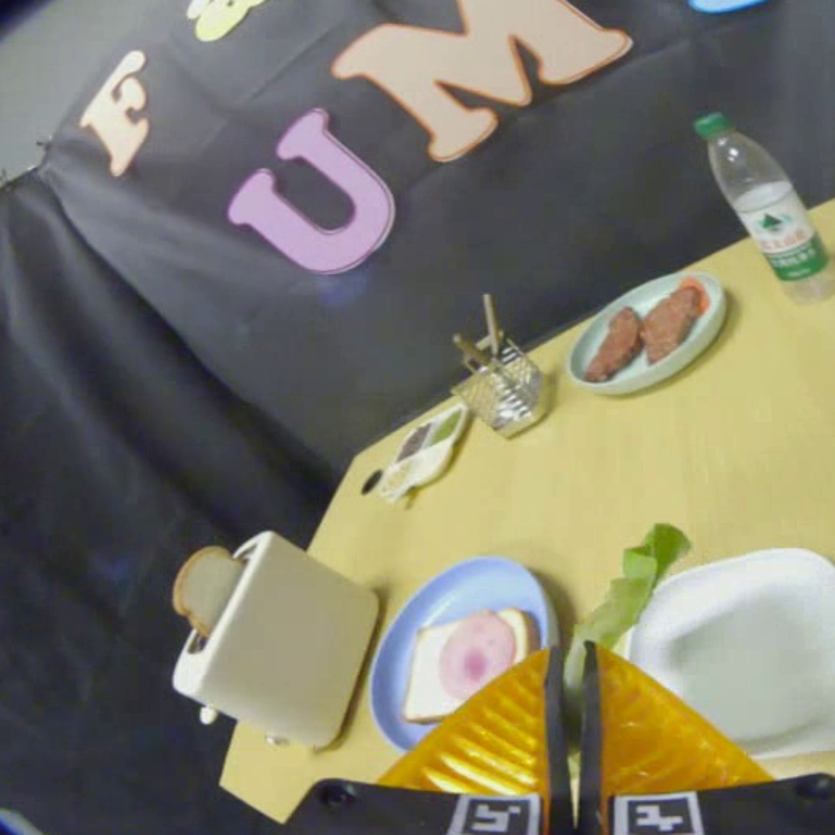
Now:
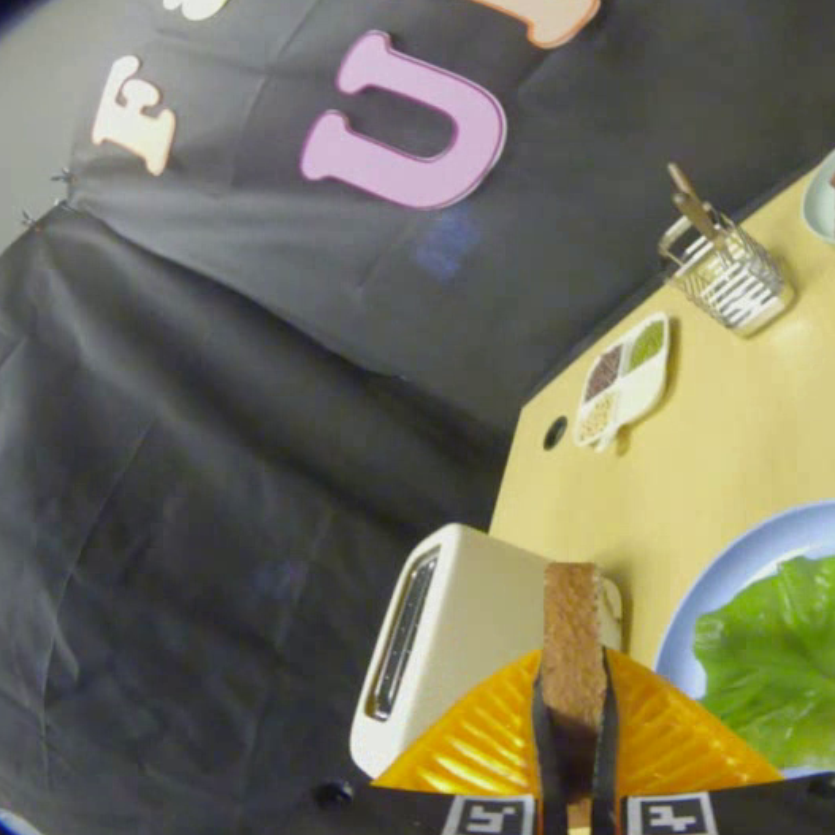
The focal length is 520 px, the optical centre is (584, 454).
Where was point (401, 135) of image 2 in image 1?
[312, 205]
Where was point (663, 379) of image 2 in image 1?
[447, 457]
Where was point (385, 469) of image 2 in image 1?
[232, 482]
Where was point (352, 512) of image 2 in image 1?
[199, 512]
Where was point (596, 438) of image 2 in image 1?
[393, 492]
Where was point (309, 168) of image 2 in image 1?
[234, 213]
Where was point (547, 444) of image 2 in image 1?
[364, 489]
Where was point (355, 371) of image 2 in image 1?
[224, 394]
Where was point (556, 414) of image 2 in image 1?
[376, 467]
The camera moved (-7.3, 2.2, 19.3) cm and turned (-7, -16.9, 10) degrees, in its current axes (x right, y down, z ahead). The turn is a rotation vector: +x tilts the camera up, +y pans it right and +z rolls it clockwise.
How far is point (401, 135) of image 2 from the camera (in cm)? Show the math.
Same point in image 1: (312, 205)
Lens distortion: too large to triangulate
Depth by eye: about 61.4 cm
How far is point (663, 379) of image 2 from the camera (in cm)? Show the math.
Same point in image 1: (447, 457)
Lens distortion: too large to triangulate
Depth by eye: about 53.3 cm
